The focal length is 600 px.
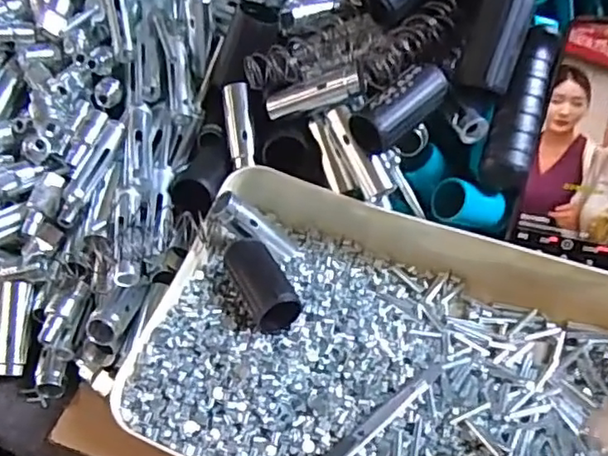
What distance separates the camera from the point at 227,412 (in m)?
0.358

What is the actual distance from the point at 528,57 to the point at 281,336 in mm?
245

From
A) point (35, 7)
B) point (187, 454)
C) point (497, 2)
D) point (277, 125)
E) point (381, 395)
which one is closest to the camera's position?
point (187, 454)

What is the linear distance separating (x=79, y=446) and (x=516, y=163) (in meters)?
0.351

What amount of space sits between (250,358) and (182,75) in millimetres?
240

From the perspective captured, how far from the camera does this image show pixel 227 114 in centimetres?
47.0

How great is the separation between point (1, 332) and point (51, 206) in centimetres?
10.2

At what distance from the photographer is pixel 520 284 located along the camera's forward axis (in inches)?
18.13

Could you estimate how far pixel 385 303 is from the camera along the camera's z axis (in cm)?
44.3

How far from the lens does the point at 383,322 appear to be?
1.407 feet

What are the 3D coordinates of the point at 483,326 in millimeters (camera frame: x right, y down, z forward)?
(126, 72, 451)

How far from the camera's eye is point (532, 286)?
45.9 centimetres

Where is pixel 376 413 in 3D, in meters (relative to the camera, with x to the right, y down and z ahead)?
(0.043, 0.112, 0.365)

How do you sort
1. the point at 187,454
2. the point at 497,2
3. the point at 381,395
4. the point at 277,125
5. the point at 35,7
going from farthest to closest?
1. the point at 35,7
2. the point at 277,125
3. the point at 497,2
4. the point at 381,395
5. the point at 187,454

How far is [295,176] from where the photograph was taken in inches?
17.86

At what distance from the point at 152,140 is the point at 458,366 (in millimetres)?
280

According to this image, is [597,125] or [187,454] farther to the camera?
[597,125]

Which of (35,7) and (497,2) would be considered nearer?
(497,2)

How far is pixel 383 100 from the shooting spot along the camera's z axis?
0.409m

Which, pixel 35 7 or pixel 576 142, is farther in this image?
pixel 35 7

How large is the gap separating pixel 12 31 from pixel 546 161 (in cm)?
42.6

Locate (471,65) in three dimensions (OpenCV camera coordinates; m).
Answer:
(0.104, -0.101, 0.420)

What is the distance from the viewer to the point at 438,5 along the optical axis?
442mm
